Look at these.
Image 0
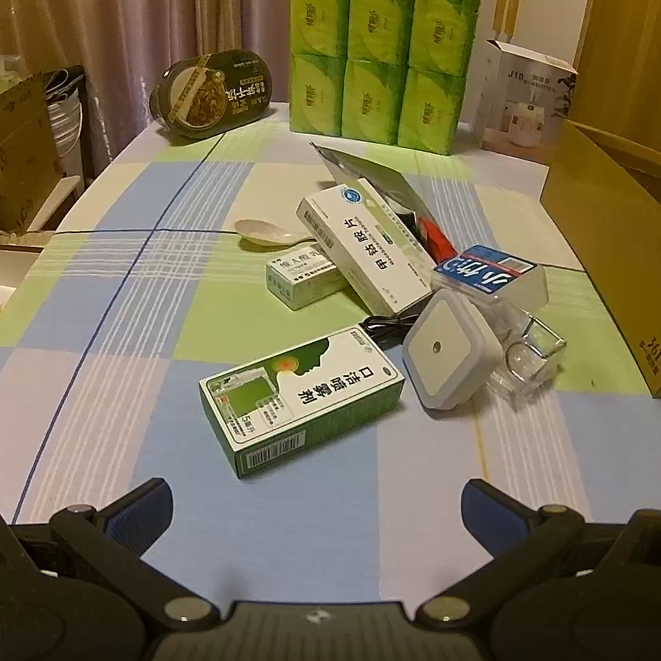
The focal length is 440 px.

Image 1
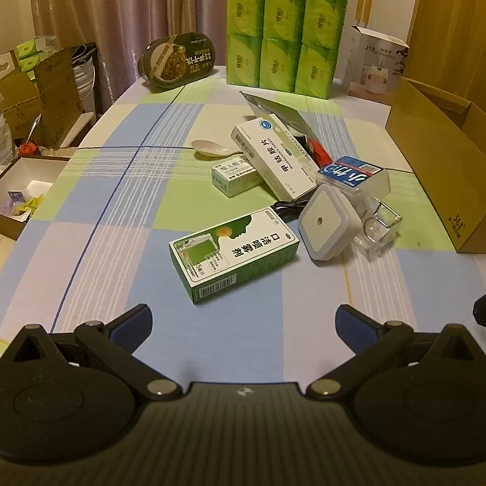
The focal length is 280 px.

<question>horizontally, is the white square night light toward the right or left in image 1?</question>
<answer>right</answer>
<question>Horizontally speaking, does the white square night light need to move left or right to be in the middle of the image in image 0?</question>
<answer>left</answer>
